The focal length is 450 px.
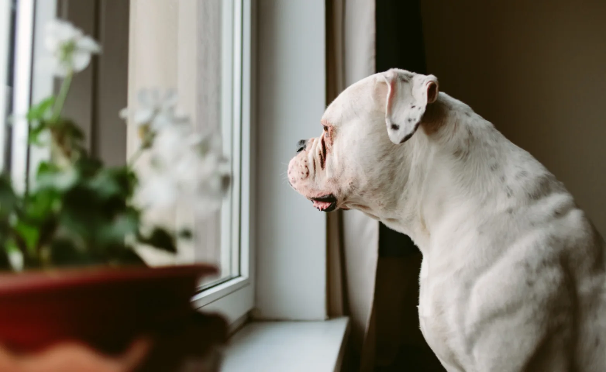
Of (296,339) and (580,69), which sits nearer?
(296,339)

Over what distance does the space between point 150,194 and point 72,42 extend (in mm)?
132

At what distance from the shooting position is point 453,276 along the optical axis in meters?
0.71

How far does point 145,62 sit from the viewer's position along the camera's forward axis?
0.74m

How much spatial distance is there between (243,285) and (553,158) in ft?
5.41

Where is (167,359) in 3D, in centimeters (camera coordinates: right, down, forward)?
(-9, 11, 30)

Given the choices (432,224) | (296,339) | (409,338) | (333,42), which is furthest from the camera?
(409,338)

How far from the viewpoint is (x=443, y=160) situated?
0.79m

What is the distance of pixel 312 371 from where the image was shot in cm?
86

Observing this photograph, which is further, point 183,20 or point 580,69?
point 580,69

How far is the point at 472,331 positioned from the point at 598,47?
2001mm

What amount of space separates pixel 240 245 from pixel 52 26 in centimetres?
105

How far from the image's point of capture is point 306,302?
4.51 ft

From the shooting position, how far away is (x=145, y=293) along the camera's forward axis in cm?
29

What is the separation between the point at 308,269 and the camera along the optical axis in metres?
1.37

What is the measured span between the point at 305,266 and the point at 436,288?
26.5 inches

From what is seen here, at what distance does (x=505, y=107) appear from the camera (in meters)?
2.14

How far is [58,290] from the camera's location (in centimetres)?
25

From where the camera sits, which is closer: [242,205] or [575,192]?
[242,205]

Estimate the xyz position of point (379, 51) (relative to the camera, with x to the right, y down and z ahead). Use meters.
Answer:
(0.25, -0.44, 1.45)

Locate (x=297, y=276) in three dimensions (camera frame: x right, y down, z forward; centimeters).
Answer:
(-2, 28, 138)

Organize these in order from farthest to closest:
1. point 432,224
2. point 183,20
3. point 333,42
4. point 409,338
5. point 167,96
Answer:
point 409,338
point 333,42
point 183,20
point 432,224
point 167,96

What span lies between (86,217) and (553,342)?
66 cm
